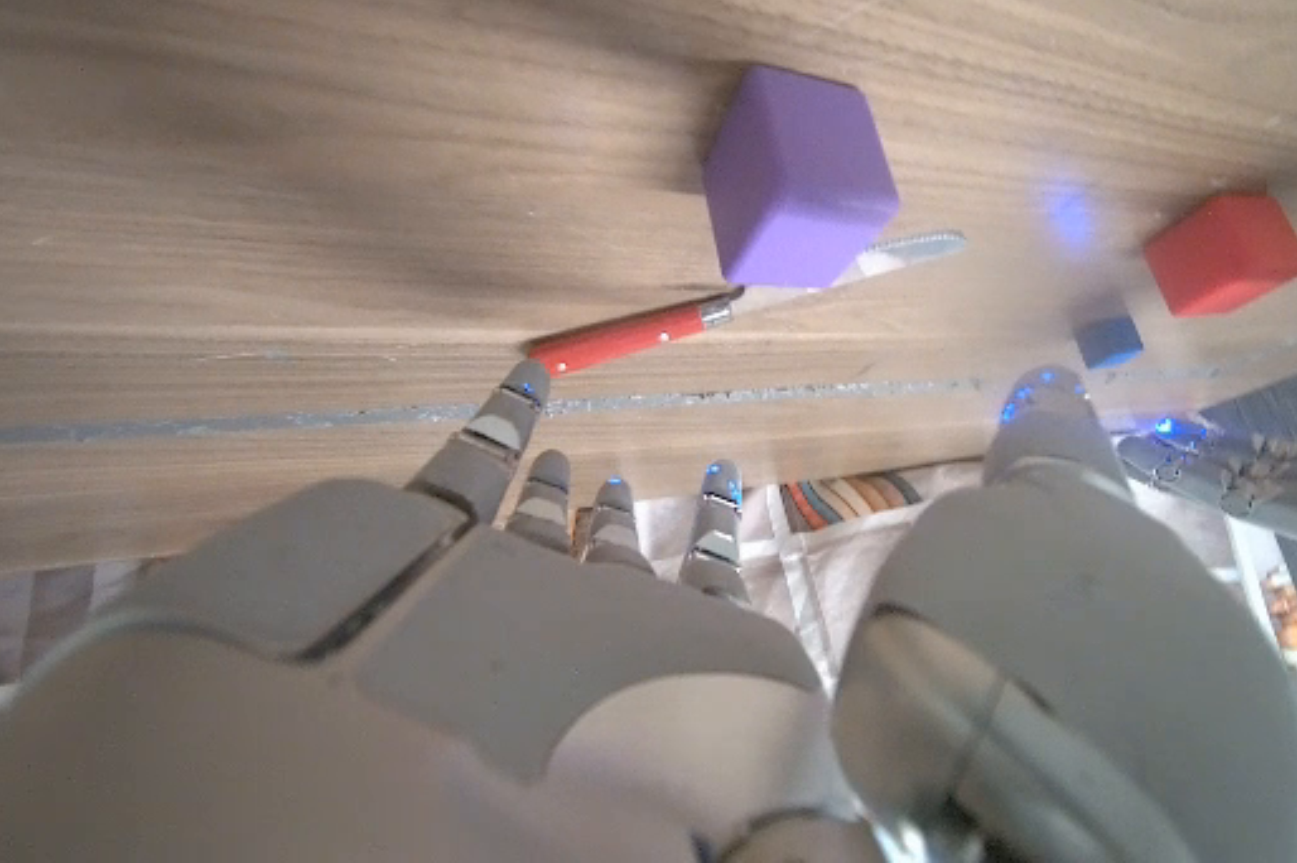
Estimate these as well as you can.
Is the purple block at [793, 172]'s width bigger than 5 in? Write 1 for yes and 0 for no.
0
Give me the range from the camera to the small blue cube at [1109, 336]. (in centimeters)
Estimated at 38.4 cm.
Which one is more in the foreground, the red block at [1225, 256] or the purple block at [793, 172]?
The purple block, it seems.
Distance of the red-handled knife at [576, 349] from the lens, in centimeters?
I'd say 25.9 cm.
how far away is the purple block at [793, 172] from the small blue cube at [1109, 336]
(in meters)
roughly 0.345 m
